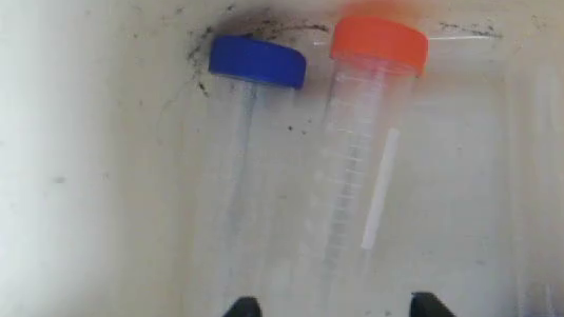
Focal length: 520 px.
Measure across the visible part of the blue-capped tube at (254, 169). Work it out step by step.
True size ~ 3.8 cm
Opposite edges: (205, 167), (297, 171)
Size in pixels = sqrt((297 - 205)**2 + (171 - 167)**2) = 92 px
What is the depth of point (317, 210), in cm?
21.0
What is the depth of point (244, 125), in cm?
21.1
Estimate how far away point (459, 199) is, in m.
0.203
